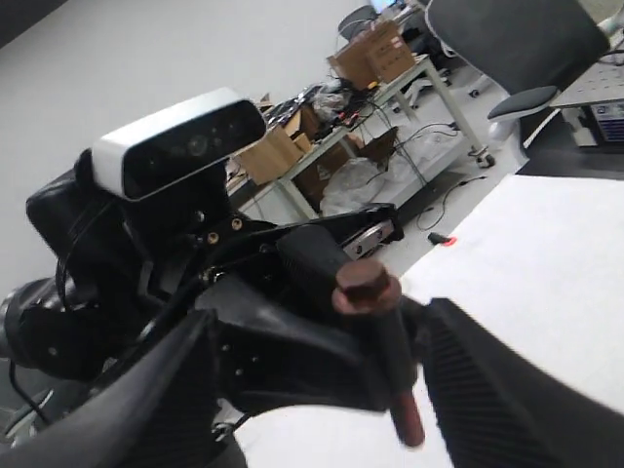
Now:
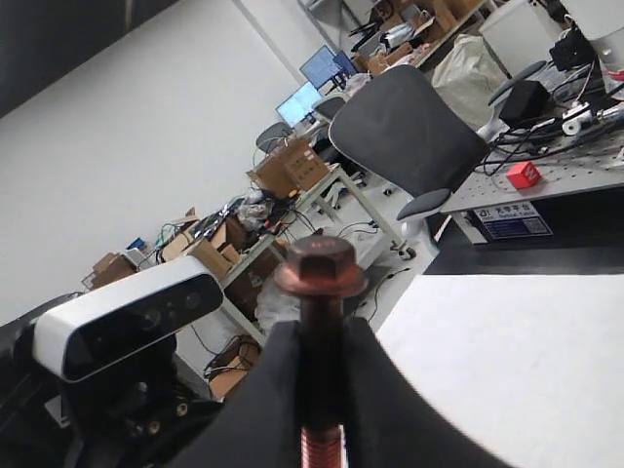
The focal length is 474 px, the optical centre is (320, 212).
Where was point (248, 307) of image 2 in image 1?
[314, 199]
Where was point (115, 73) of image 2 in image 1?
out of view
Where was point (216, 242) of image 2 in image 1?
[290, 129]
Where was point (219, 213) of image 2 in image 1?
[295, 99]
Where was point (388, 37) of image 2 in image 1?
out of view
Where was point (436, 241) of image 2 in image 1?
[525, 147]
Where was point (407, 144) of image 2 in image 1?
[511, 33]
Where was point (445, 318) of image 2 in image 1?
[535, 220]
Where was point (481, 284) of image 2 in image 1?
[584, 188]
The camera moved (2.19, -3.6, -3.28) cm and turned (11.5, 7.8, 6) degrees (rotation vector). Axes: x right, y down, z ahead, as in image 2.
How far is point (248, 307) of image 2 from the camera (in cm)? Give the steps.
Same point in image 1: (314, 199)
Lens distortion: small
Without the rotation = (314, 199) rotated by (-11.5, -7.8, -6) degrees = (252, 300)
Disparity in y = 300 - 307 = -7 px, too small to triangulate
Estimated depth ≈ 167.6 cm
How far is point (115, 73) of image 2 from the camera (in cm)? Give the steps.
Same point in image 1: out of view, so can't triangulate
Estimated depth ≈ 236.9 cm
